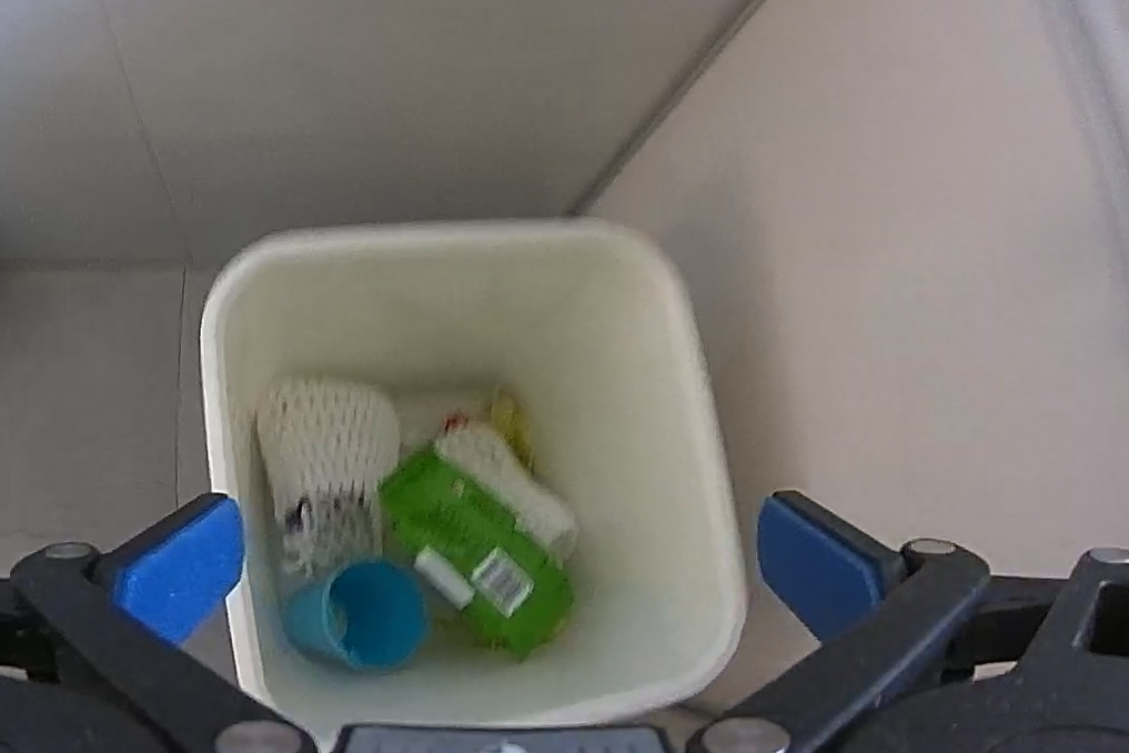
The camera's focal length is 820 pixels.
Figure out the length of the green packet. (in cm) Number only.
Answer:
14.0
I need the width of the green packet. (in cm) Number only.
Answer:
6.3
